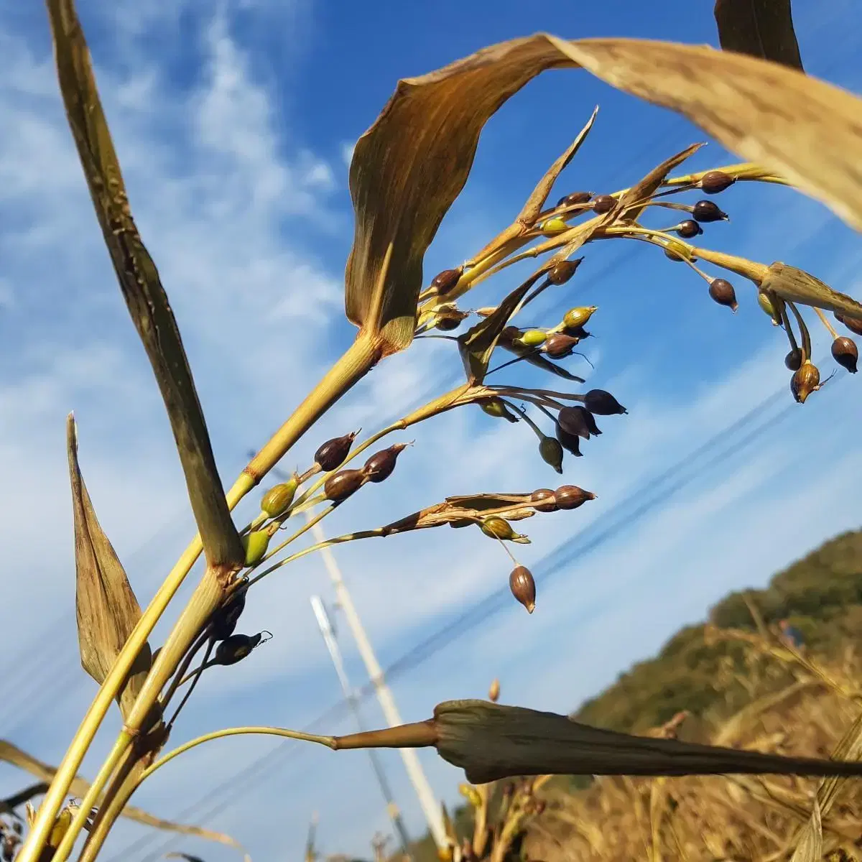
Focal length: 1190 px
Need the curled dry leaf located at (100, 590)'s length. Lengthwise, the curled dry leaf located at (100, 590) comes in at around 6.9 centimetres.
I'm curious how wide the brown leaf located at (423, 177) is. To grasp the brown leaf located at (423, 177), the gripper must open about 2.4 centimetres.
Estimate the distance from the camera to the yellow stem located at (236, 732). In this image, the depth of the yellow stem located at (236, 732) is roughly 24.5 centimetres.
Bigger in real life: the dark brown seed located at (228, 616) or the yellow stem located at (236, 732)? Size-wise, of the dark brown seed located at (228, 616) and the yellow stem located at (236, 732), the bigger one is the yellow stem.
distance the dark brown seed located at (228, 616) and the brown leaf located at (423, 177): The straight-line distance between the dark brown seed located at (228, 616) and the brown leaf located at (423, 177) is 10.0 centimetres.
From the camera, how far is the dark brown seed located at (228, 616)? The dark brown seed located at (228, 616) lies at roughly 24.2 centimetres from the camera.
